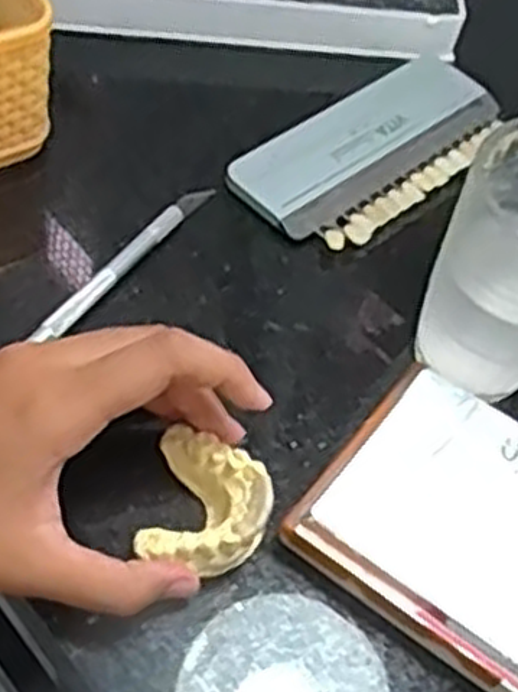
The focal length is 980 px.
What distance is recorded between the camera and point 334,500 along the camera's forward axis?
0.34 meters

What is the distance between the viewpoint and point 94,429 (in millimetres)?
298

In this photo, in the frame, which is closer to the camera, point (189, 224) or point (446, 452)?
point (446, 452)

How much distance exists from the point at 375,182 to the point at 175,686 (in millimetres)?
252

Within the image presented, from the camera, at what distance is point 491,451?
36.1 cm

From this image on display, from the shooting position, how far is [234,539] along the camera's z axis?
1.040 feet

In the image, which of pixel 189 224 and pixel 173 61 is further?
pixel 173 61

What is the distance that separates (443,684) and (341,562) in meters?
0.05

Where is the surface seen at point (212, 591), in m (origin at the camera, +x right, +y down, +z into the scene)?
(-0.016, 0.084, 0.329)

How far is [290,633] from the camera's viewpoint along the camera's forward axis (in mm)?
325

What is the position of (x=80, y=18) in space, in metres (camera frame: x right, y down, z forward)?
(-0.087, -0.154, 0.489)

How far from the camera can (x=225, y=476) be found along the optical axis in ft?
1.10

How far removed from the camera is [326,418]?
384 millimetres

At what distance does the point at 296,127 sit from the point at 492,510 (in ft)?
0.69

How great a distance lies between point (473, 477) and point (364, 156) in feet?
0.58

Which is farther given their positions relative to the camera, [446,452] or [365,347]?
[365,347]

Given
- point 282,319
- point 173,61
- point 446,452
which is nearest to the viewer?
point 446,452

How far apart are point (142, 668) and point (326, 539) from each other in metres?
0.08

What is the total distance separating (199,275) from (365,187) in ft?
0.31

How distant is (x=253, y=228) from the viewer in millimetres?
439

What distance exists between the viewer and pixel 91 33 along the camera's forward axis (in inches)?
19.44

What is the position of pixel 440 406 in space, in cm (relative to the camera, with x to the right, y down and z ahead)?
(6.7, 2.4, 37.0)

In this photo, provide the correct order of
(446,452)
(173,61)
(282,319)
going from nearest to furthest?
(446,452) < (282,319) < (173,61)
